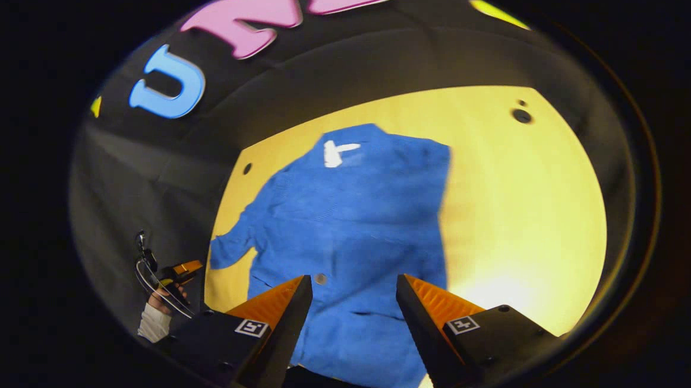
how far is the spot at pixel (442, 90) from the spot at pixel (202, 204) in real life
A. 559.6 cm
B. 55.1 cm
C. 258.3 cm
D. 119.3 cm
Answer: D
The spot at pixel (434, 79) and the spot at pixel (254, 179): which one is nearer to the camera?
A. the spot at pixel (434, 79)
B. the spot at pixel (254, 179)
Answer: A
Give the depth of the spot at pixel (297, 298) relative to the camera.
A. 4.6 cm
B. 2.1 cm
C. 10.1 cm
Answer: C
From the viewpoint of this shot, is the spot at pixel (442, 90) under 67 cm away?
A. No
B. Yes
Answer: B
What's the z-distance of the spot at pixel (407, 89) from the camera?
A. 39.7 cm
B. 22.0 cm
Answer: A
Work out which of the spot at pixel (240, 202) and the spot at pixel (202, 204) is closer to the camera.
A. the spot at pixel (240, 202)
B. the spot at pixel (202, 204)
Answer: A
